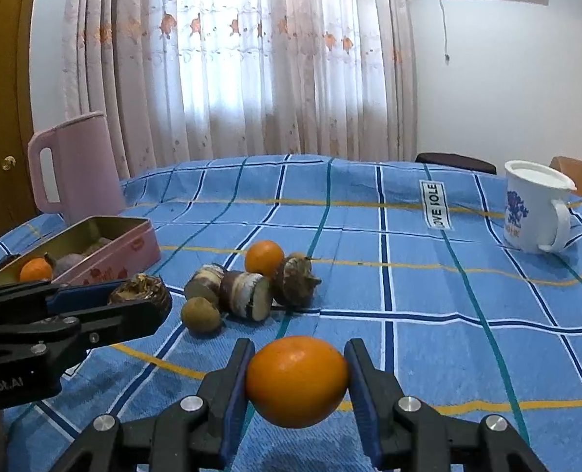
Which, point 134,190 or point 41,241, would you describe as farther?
point 134,190

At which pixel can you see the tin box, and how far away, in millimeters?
(119,246), 268 millimeters

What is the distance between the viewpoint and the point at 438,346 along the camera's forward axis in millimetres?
169

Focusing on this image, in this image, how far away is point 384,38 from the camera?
1812mm

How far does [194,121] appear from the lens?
1208mm

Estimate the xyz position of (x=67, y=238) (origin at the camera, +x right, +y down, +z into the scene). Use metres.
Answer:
(-0.308, -0.007, 0.329)

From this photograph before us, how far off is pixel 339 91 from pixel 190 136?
99.6 cm

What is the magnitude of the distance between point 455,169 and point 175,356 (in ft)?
1.477

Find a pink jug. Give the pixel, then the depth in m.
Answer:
(75, 168), 0.447 m

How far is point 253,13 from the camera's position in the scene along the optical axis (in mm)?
1187

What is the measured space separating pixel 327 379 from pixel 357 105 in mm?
2045

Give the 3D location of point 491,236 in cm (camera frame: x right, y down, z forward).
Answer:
(26.0, -0.7, 32.8)

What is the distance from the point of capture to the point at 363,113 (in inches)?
76.70

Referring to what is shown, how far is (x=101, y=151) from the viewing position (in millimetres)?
476

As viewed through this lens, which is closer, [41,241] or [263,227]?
[263,227]

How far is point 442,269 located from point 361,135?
6.302ft

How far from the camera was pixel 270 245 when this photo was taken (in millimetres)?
267

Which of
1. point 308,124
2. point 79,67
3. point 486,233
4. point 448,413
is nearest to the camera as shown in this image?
point 448,413

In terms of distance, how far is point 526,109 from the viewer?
160.0cm
